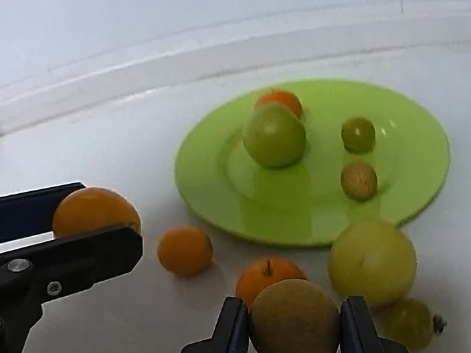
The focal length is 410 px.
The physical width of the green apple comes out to 52mm.
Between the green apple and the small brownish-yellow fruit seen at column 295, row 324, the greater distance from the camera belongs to the green apple.
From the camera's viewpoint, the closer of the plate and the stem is the stem.
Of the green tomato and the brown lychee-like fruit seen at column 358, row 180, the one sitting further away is the brown lychee-like fruit.
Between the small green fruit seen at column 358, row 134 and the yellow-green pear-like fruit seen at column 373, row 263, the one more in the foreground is the yellow-green pear-like fruit.
